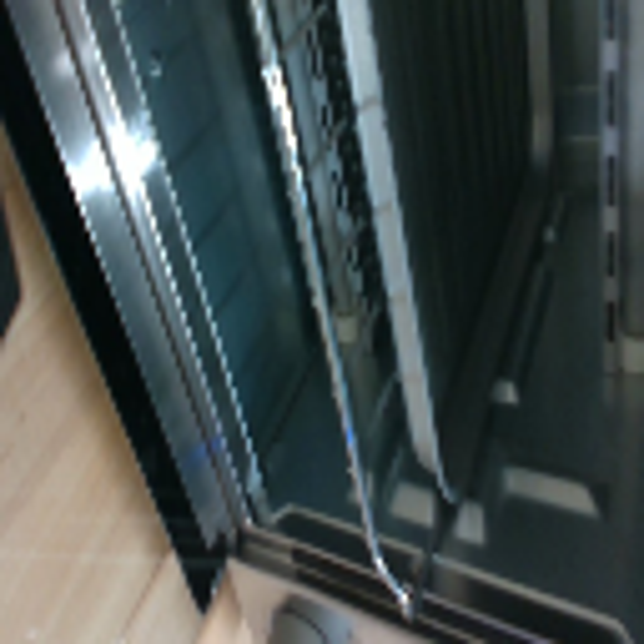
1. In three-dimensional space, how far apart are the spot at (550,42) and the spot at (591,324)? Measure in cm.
About 13 centimeters.
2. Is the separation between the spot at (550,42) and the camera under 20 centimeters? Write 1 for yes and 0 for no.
0
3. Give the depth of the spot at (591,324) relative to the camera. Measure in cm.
About 28 centimeters.
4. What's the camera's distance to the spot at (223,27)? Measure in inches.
About 10 inches.
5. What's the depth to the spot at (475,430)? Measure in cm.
About 26 centimeters.
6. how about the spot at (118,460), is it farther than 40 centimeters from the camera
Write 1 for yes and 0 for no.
0
